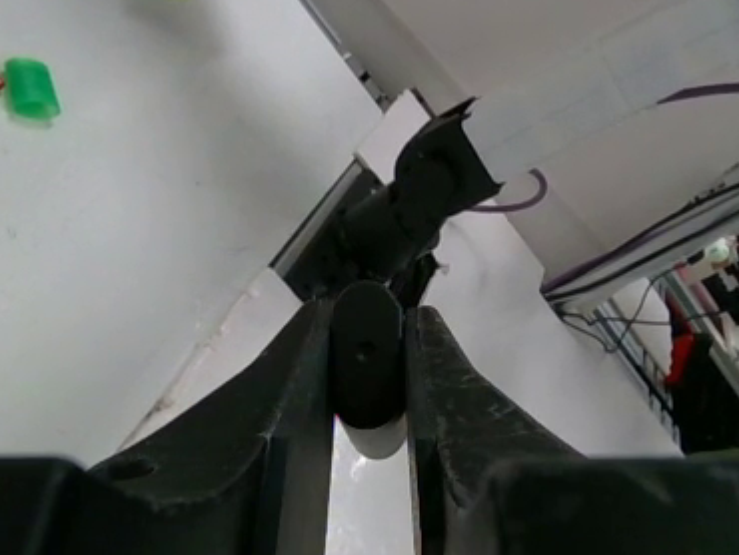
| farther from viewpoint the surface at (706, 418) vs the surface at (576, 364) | surface at (706, 418) |
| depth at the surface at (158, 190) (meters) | 0.501 |
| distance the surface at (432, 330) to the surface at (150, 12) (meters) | 0.521 |
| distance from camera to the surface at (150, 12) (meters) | 0.574 |
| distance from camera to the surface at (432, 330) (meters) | 0.126 |
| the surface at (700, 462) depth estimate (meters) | 0.034 |
